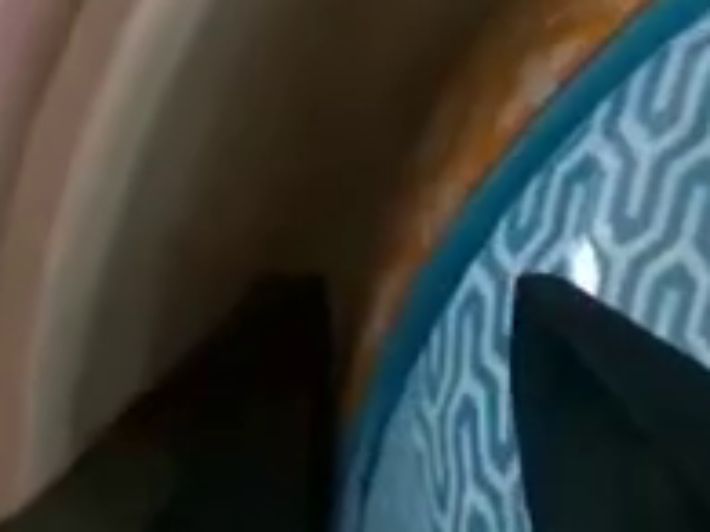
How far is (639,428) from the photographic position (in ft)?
0.26

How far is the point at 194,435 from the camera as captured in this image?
0.07 m

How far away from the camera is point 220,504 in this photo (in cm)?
6.9

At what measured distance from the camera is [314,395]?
0.286ft

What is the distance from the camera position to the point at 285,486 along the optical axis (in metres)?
0.08

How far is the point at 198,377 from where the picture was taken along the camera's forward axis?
8.4 centimetres
